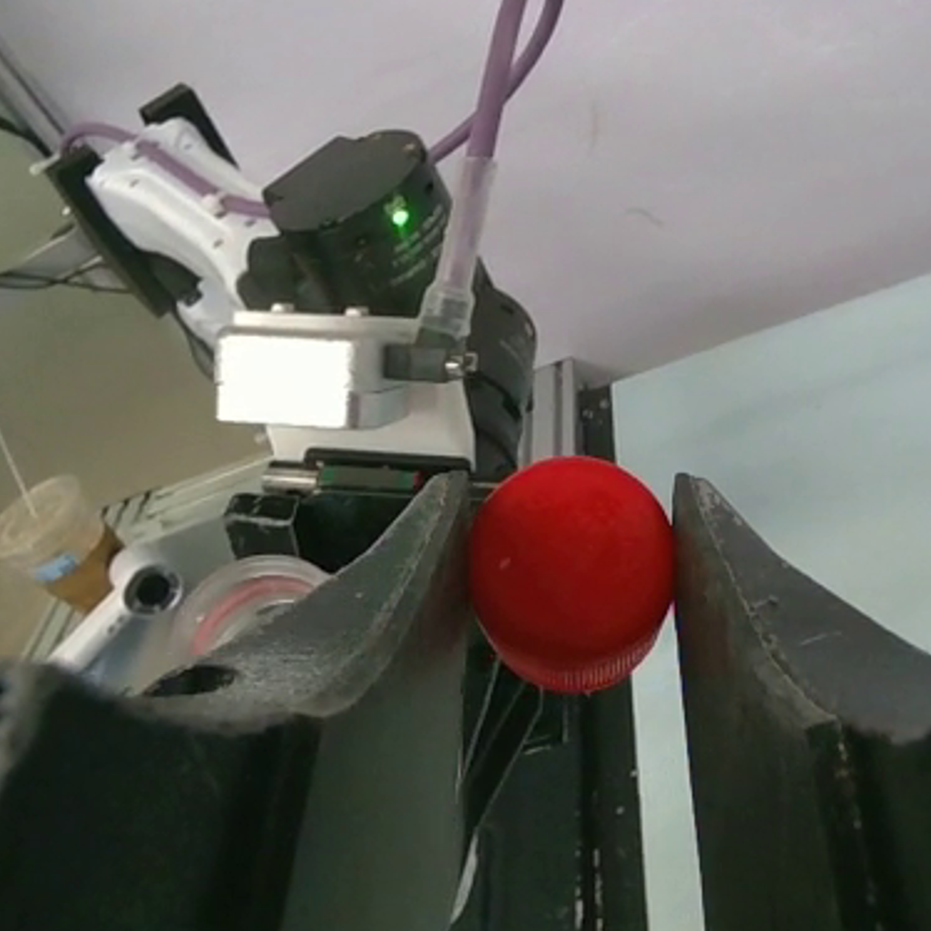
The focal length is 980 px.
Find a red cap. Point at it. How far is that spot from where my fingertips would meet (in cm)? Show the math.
Where the fingertips would meet: at (575, 492), depth ≈ 14.9 cm
Red cap: at (568, 563), depth ≈ 13.1 cm
Forward = object depth − fingertip depth = 13.1 − 14.9 = -1.8 cm
Right of the fingertips ≈ -0.1 cm
Down from the fingertips ≈ 0.7 cm
Distance = √(forward² + right² + down²) = √((-1.8)² + (-0.1)² + 0.7²) = 1.9 cm
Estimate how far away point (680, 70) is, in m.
0.785
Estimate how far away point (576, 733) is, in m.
0.626
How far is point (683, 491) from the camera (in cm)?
13.3
